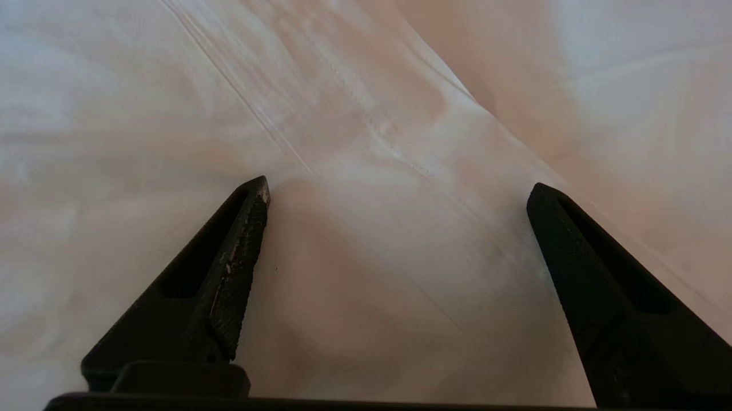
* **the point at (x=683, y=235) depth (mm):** 144
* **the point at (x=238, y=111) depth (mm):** 130
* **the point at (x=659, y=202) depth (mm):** 148
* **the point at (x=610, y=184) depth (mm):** 149
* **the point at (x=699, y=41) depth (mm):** 161
